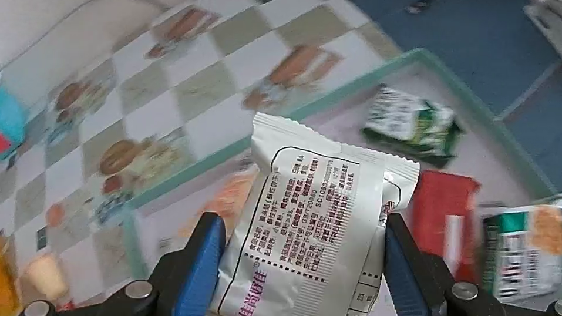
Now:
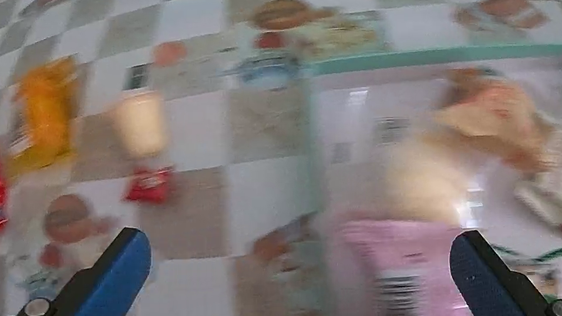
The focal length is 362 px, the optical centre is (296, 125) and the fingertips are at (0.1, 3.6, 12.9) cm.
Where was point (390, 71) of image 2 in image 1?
[186, 186]
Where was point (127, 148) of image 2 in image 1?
[45, 296]
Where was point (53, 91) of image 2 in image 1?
out of view
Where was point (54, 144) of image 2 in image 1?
[6, 304]
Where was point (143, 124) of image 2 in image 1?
[47, 277]
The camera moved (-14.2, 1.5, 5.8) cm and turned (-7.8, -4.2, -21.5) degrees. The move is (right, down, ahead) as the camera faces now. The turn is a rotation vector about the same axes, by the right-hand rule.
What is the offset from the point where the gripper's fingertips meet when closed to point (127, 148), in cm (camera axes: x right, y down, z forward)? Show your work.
In image 1: (45, 296)
Lens distortion: too large to triangulate
Depth by eye ≈ 23.1 cm
Right of the camera ≈ -11.8 cm
Down from the camera ≈ 1.6 cm
Offset = (right, down, depth) − fingertips = (-11.8, 1.6, 23.1) − (0.1, 3.6, 12.9) = (-11.9, -2.0, 10.2) cm
Would closing now pinch that exact spot? no
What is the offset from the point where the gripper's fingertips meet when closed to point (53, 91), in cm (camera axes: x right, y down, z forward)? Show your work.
In image 1: out of view, so can't triangulate
Depth by eye ≈ 25.6 cm
Right of the camera ≈ -20.7 cm
Down from the camera ≈ -2.9 cm
Offset = (right, down, depth) − fingertips = (-20.7, -2.9, 25.6) − (0.1, 3.6, 12.9) = (-20.8, -6.5, 12.7) cm
Would closing now pinch that exact spot? no
